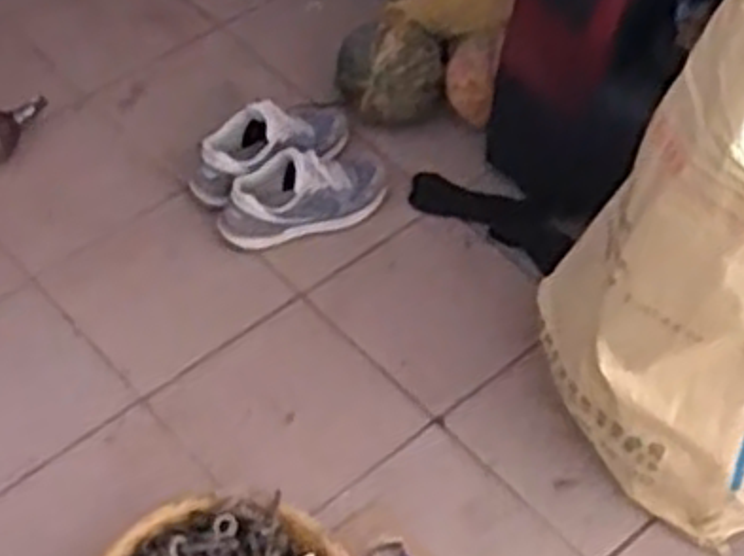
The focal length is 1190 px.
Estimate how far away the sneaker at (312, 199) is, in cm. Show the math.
Edge pixels: (216, 217), (386, 173)
Actual size across the view: about 28.4 cm
Apparent size = sqrt((386 - 216)^2 + (217 - 173)^2) = 176 px
Depth = focal length * actual size / apparent size = 1190 * 28.4 / 176 = 192.0 cm
